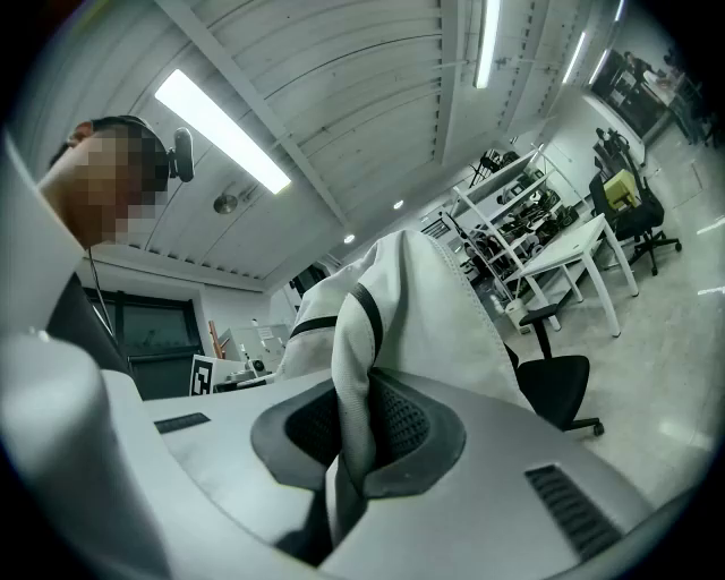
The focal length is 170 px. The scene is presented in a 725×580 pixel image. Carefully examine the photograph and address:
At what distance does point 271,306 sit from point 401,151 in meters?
3.39

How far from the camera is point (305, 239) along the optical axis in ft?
8.96

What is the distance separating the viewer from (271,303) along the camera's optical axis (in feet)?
9.85

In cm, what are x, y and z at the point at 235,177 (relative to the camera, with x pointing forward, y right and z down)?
(124.4, -123.0, -99.7)

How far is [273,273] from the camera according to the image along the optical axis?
2.91 metres

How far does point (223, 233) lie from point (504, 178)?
4040mm

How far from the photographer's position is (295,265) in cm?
287.0

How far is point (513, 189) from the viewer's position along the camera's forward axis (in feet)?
6.03

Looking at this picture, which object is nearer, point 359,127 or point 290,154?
point 290,154

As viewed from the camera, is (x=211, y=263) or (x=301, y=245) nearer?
(x=211, y=263)

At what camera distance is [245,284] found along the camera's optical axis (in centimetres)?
249.0

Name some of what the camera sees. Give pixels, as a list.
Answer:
- chair [554, 381]
- bag [347, 419]

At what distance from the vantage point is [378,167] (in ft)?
7.18

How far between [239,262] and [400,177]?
2920mm

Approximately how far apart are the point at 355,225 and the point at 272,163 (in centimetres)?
178.1

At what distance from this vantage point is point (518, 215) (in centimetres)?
189.0

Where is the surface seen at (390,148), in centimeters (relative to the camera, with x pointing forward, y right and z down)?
(197.0, 35.5, -181.2)

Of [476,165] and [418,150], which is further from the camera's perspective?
[476,165]
